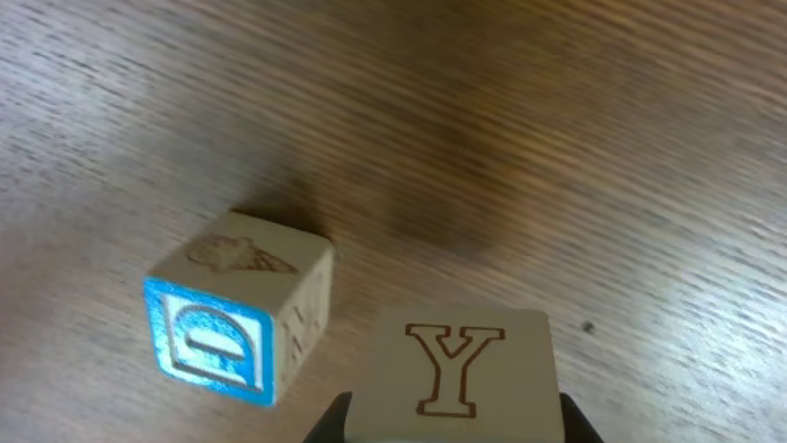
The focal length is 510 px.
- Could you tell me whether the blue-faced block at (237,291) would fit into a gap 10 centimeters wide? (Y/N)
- Y.
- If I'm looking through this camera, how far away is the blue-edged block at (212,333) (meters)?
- 0.107 meters.
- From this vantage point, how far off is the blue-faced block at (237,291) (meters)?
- 0.105 meters.
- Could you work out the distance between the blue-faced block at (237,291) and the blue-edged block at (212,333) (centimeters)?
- 1.1 centimeters.
